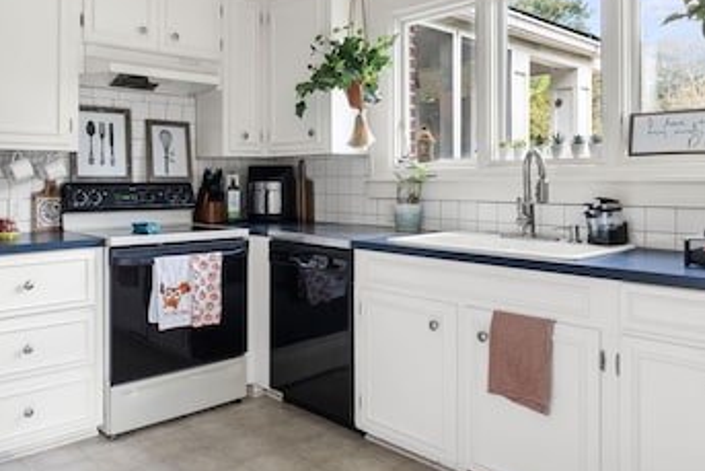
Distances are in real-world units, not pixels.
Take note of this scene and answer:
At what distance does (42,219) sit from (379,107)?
1872 mm

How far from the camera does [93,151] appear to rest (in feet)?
10.8

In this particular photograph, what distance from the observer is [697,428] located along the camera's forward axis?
1926 mm

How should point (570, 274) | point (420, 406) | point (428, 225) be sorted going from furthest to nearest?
1. point (428, 225)
2. point (420, 406)
3. point (570, 274)

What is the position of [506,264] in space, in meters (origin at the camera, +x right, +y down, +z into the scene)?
(0.54, 0.09, 2.31)

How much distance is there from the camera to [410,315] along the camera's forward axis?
2677mm

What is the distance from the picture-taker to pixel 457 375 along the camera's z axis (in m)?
2.53

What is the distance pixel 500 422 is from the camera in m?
2.41

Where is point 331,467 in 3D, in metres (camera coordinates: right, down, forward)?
(-0.09, 0.93, 2.69)

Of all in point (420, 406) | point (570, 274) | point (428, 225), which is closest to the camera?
point (570, 274)

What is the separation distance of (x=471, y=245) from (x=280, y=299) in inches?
42.8

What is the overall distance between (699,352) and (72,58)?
277 centimetres

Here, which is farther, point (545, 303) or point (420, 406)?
point (420, 406)

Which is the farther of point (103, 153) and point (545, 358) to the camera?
point (103, 153)

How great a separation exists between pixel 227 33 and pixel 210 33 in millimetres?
117

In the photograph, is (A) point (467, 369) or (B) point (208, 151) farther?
(B) point (208, 151)

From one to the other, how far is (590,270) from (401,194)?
4.71 ft

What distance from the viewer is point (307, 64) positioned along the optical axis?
349 centimetres

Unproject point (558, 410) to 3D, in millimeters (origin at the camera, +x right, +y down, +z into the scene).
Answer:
(677, 573, 2244)

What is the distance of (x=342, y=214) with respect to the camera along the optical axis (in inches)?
149

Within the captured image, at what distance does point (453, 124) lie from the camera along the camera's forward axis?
340 centimetres

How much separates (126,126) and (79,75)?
0.47 metres

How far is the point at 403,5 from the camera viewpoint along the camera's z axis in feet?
11.0
